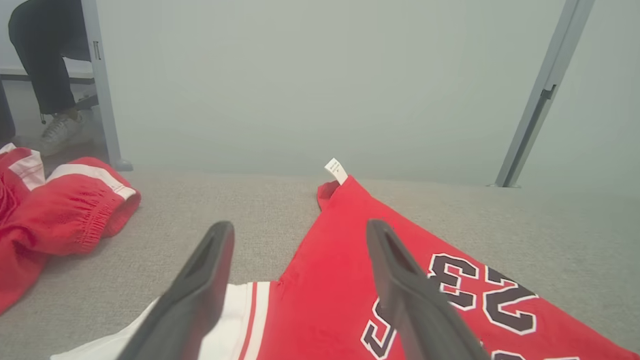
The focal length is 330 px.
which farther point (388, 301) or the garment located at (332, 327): The garment located at (332, 327).
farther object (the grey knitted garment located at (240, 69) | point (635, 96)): Not in this picture.
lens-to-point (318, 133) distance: 32.1 inches.
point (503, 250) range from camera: 14.7 inches.
